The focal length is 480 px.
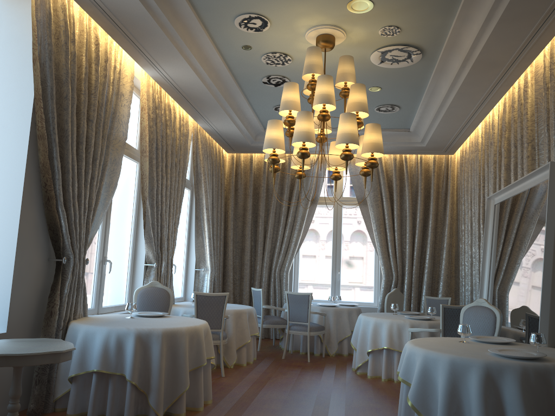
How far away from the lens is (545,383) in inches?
139

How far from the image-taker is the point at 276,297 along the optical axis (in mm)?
10261

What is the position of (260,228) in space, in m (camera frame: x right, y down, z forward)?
(-0.38, 0.45, 10.58)

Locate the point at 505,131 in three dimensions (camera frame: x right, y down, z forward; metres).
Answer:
(3.35, -1.12, 7.04)

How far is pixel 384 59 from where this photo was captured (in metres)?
6.44

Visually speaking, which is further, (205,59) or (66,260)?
(205,59)

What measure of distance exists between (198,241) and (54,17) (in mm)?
5295

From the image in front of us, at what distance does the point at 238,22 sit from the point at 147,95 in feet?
6.93

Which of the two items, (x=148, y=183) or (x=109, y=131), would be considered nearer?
(x=109, y=131)

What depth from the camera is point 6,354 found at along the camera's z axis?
338 cm

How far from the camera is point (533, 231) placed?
5.22m

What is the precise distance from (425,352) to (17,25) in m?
4.93

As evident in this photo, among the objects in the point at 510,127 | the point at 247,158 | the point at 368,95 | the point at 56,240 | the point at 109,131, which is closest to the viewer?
the point at 56,240

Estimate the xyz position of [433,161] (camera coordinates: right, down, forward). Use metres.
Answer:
(3.35, -1.00, 10.30)

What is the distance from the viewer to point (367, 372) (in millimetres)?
6813

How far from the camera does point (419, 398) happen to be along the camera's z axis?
154 inches

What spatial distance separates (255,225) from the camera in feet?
35.7

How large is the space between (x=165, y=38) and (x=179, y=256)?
505 cm

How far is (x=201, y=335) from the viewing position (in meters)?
4.95

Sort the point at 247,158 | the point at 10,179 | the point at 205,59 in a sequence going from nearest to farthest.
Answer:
the point at 10,179, the point at 205,59, the point at 247,158

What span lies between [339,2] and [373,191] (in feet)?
18.6

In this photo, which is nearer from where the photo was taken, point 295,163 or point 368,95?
point 295,163

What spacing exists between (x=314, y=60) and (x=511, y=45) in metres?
2.22
